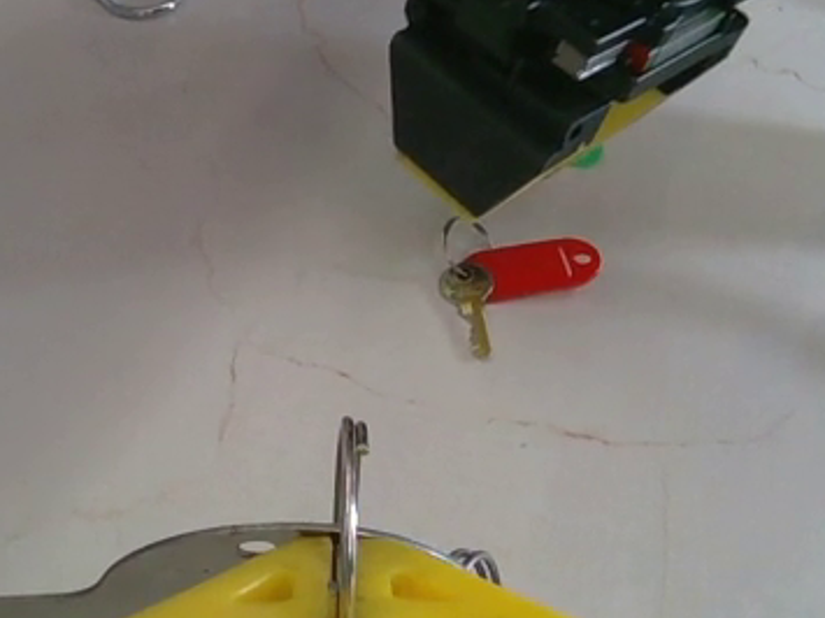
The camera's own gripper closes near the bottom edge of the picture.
### How much space is there between your fingertips and the red key?
Options: 348mm | 774mm | 519mm | 233mm
233mm

